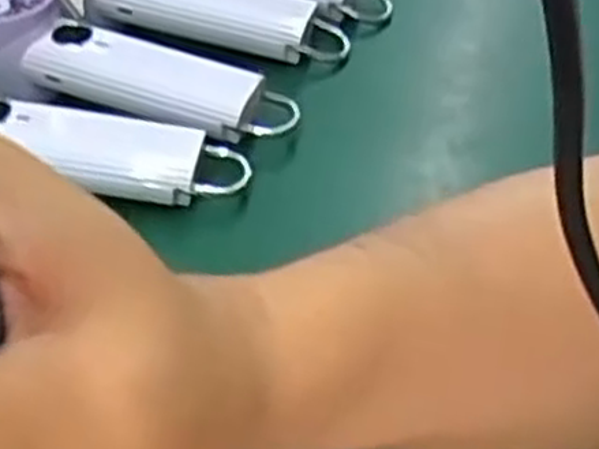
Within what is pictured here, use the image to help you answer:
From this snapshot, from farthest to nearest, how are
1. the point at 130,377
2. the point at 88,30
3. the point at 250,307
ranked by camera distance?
the point at 88,30, the point at 250,307, the point at 130,377

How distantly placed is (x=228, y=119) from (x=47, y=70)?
9.9cm

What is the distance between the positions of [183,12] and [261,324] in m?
0.371

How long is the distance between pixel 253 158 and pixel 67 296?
1.094 ft

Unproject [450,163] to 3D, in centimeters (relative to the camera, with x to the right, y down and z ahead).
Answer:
(7.1, -2.9, 47.3)

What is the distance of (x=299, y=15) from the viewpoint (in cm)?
54.3

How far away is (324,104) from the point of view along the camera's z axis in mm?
521

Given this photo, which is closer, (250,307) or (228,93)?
(250,307)

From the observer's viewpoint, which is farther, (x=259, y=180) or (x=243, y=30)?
(x=243, y=30)

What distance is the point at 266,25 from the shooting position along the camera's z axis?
1.776 ft

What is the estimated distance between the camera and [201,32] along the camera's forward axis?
1.791 feet

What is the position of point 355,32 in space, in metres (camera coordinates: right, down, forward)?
(0.031, -0.107, 0.558)

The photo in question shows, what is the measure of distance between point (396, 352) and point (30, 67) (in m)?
0.331

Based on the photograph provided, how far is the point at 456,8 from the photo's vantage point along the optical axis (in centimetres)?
58.3

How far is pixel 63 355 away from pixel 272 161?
13.61 inches

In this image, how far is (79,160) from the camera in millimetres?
451

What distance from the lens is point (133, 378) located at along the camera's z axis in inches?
5.83

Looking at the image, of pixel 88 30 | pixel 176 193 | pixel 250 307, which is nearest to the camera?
pixel 250 307

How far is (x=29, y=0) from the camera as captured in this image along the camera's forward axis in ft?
1.687

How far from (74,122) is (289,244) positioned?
11.6cm

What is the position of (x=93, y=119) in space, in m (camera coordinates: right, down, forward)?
(-0.096, -0.049, 0.458)

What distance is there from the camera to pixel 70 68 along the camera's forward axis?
0.492 m
